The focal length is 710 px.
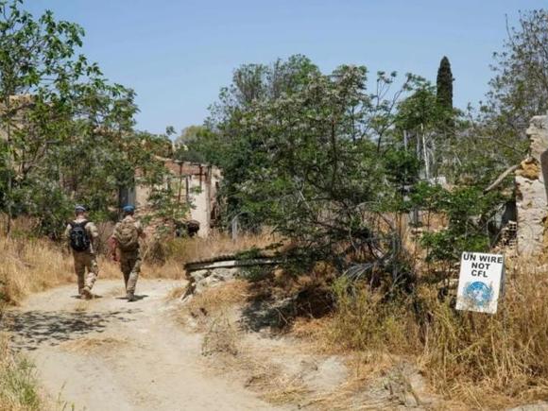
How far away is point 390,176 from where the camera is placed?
374 inches

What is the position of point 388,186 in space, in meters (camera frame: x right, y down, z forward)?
(1.53, -0.25, 9.43)

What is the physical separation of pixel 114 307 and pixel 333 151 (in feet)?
16.5

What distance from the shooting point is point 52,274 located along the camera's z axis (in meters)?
14.5

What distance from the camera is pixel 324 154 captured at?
937 centimetres

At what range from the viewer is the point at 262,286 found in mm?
11082

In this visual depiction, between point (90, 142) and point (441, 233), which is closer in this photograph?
point (441, 233)

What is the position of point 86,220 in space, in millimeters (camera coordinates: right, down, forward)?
(-3415, 275, 12958)

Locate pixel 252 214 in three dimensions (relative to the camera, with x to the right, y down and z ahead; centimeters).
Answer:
(-30, 13, 1011)

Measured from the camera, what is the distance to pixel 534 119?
34.2ft

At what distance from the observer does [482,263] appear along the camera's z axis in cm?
703

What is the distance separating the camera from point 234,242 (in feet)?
47.8

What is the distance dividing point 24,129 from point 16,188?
24.4 feet

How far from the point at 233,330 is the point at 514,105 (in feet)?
52.7

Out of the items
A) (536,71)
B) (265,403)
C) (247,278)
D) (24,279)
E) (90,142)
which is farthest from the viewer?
(536,71)

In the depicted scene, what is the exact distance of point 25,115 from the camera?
10.7 m

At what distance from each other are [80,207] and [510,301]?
851 centimetres

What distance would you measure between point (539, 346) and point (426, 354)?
3.67ft

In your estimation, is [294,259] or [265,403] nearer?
[265,403]

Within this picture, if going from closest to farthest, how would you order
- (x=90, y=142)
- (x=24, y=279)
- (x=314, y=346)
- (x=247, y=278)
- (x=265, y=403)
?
(x=265, y=403)
(x=314, y=346)
(x=247, y=278)
(x=24, y=279)
(x=90, y=142)

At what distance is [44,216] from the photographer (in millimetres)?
17883

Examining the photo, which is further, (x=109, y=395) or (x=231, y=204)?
(x=231, y=204)

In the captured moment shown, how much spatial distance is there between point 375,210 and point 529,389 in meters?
3.50
